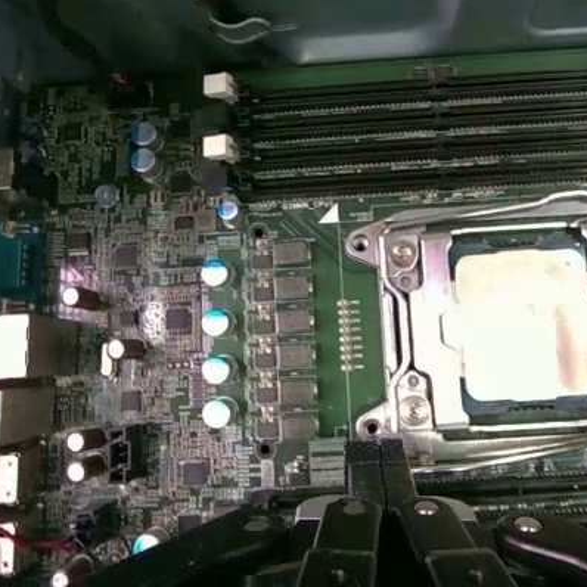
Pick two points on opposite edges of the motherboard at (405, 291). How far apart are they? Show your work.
True span ≈ 13.2 cm
Endpoints: (390, 62), (419, 480)
Span in the image = √((419 - 390)² + (480 - 62)²) = 419 px
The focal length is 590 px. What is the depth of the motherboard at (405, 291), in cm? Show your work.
Distance from the camera = focal length · true span / span in the image = 590 · 13.2 / 419 = 18.6 cm
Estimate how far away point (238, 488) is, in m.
0.172
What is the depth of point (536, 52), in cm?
19.4
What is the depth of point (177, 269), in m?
0.185
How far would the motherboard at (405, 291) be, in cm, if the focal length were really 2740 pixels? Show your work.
Distance from the camera = focal length · true span / span in the image = 2740 · 13.2 / 419 = 86.3 cm
